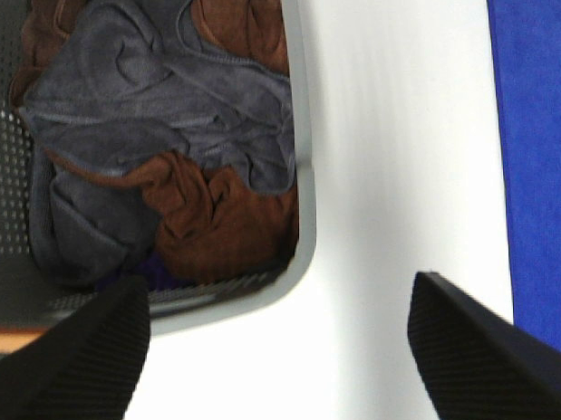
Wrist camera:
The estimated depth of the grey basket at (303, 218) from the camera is 24.9 centimeters.
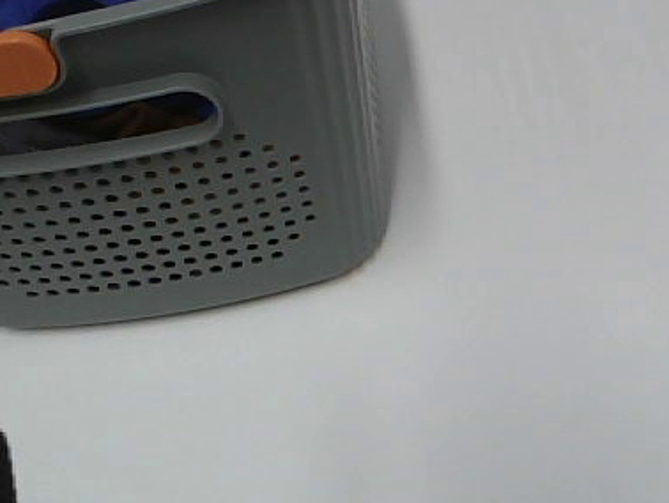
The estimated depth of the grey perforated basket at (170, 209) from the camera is 39.5 centimeters.
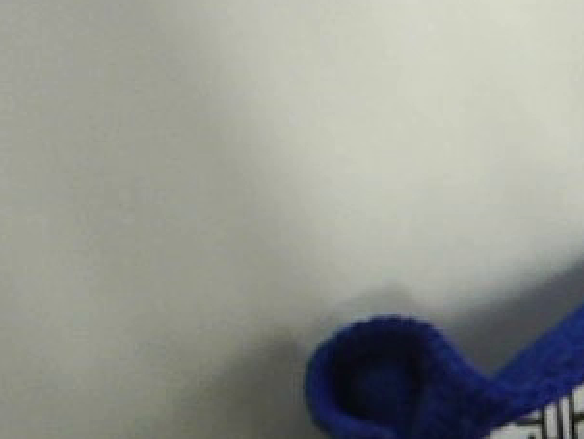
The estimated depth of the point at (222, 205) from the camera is 12.8 centimeters.
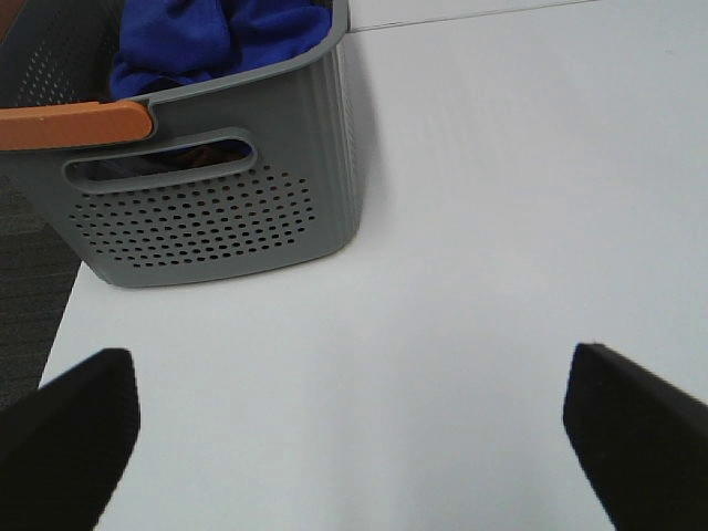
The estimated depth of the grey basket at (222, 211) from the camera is 39.2 centimeters.
